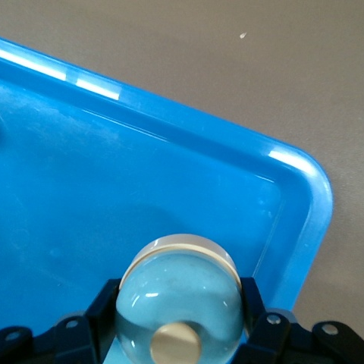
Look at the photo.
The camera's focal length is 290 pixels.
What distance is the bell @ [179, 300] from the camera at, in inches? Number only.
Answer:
4.5
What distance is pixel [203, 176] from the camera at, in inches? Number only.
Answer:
8.1
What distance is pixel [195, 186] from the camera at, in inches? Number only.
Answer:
8.2
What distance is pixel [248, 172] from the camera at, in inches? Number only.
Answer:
7.9
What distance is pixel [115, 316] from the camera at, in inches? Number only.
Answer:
5.4
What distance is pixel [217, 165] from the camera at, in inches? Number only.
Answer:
8.0
